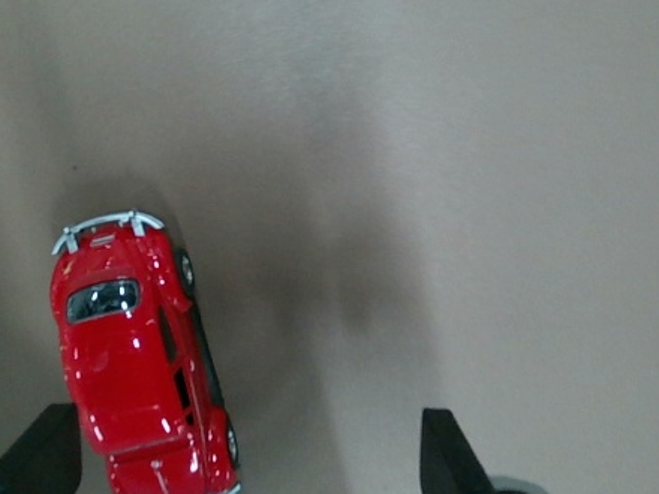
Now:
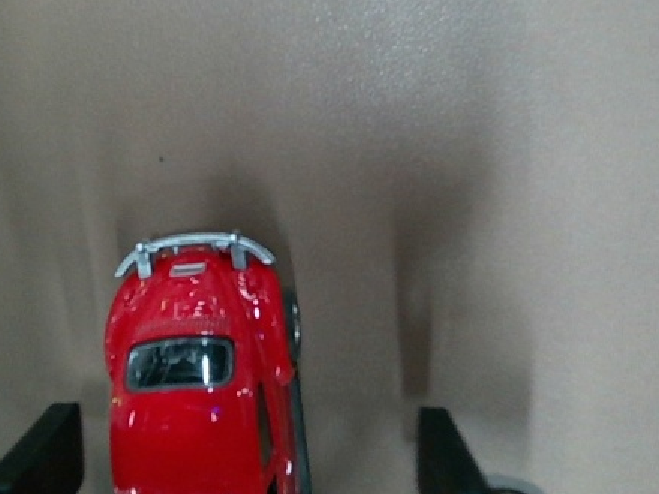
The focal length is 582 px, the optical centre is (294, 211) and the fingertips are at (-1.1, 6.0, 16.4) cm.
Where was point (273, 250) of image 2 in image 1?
[162, 218]
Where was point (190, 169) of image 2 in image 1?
[98, 172]
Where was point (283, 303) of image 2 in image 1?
[174, 256]
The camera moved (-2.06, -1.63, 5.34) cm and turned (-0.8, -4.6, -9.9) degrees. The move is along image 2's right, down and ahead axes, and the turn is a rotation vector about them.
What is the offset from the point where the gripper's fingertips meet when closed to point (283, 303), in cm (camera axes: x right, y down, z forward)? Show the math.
Same point in image 1: (174, 256)
Lens distortion: small
With the camera's turn undone = (174, 256) rotated by (0.8, 4.6, 9.9) degrees = (217, 230)
Parallax in y = 230 - 303 = -73 px
Pixels from centre = 230 - 211 = 19 px
Depth = (focal length · move down - pixels from centre · move ahead) / parallax = (582 · (-1.63) - 19 · 5.34) / (-73) = (-948.66 - 101.46) / (-73) = -1050.12 / (-73) = 14.4 cm
Right of the camera = (x - centre x) · depth / focal length = (283 - 294) · 14.4 / 582 = -0.3 cm
Down from the camera = (y - centre y) · depth / focal length = (303 - 211) · 14.4 / 582 = 2.3 cm
Offset = (right, down, depth) - fingertips = (-0.3, 2.3, 14.4) - (-1.1, 6.0, 16.4) = (0.8, -3.7, -2.0) cm
Between the fingers? no
